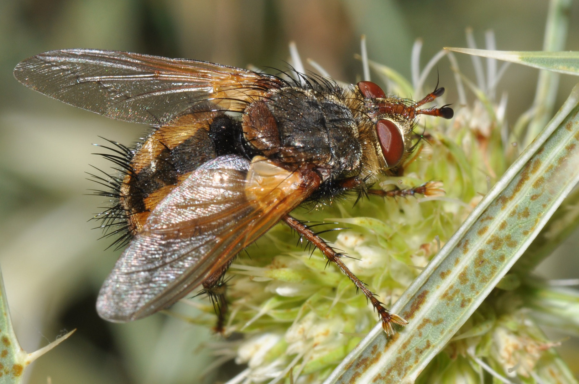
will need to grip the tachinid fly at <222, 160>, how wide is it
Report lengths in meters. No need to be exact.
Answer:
0.01 meters
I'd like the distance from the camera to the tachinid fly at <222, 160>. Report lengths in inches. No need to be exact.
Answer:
1 inch
